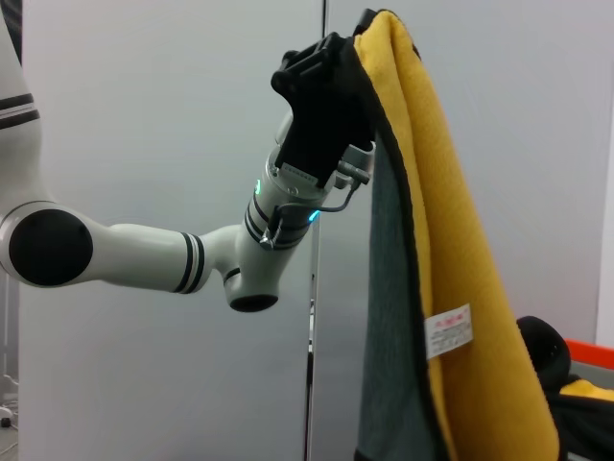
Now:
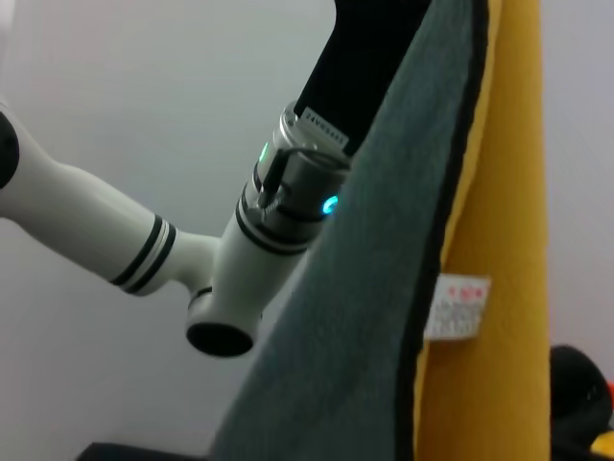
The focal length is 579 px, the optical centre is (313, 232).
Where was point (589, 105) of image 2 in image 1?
[515, 113]
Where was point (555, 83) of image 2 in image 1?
[485, 100]
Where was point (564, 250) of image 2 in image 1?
[514, 233]
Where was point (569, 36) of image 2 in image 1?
[490, 60]
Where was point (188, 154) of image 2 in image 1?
[197, 204]
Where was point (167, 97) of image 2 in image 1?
[172, 161]
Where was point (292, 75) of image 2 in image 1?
[272, 127]
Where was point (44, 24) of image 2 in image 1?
[60, 117]
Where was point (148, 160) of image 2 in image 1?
[164, 215]
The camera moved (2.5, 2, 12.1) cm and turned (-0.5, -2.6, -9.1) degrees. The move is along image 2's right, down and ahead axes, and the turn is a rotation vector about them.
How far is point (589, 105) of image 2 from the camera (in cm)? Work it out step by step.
Match in image 1: (515, 113)
Lens distortion: small
Corrected for the turn = (515, 113) rotated by (0.5, 2.6, 9.1) degrees = (562, 142)
Parallax in y = 142 − 105 = 37 px
Pixels from centre = 142 − 232 = -90 px
Depth = (focal length × move down − pixels from centre × move ahead) ÷ parallax = (579 × 2 − (-90) × 12.1) ÷ 37 = (1158 − (-1089)) ÷ 37 = 2247 ÷ 37 = 60.7 cm
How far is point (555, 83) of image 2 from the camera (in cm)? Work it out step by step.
Match in image 1: (485, 100)
Lens distortion: small
Corrected for the turn = (485, 100) rotated by (0.5, 2.6, 9.1) degrees = (534, 124)
Parallax in y = 124 − 83 = 41 px
Pixels from centre = 124 − 232 = -108 px
Depth = (focal length × move down − pixels from centre × move ahead) ÷ parallax = (579 × 2 − (-108) × 12.1) ÷ 41 = (1158 − (-1306.8)) ÷ 41 = 2464.8 ÷ 41 = 60.1 cm
